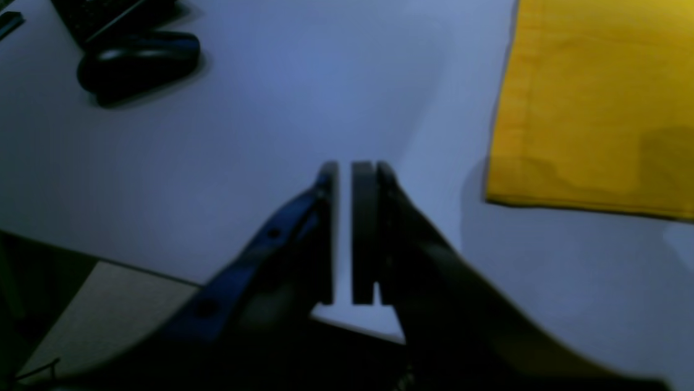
<question>From where this photo was taken, how far away is the spot at (x=586, y=188)?</question>
<answer>0.188 metres</answer>
<question>How much distance separates the camera from the black mouse at pixel (x=136, y=62)?</question>
<answer>0.312 metres</answer>
<question>Depth check: is the spot at (x=304, y=44) in front of the spot at (x=79, y=206) from the camera's point of view? True or false?</question>
<answer>false</answer>
